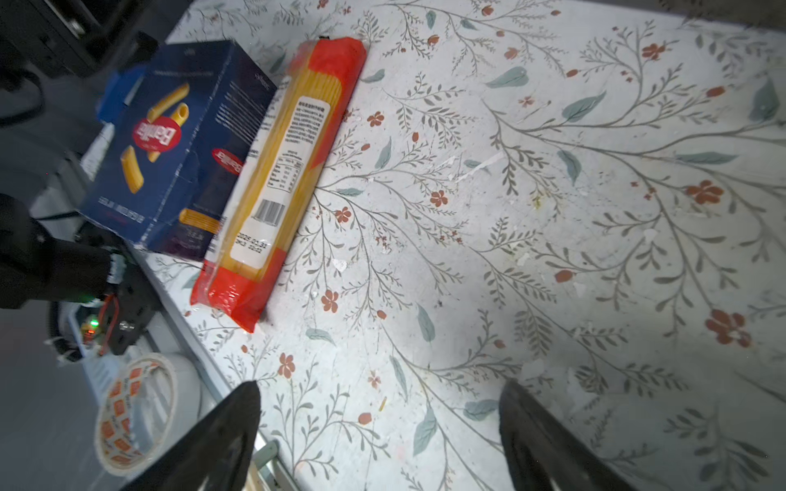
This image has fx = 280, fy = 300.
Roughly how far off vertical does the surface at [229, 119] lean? 9 degrees
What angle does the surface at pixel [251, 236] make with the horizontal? 19 degrees
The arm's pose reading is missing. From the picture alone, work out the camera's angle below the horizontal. 67 degrees
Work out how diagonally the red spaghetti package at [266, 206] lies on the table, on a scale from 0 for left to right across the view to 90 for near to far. 70 degrees
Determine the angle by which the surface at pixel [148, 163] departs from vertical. 85 degrees
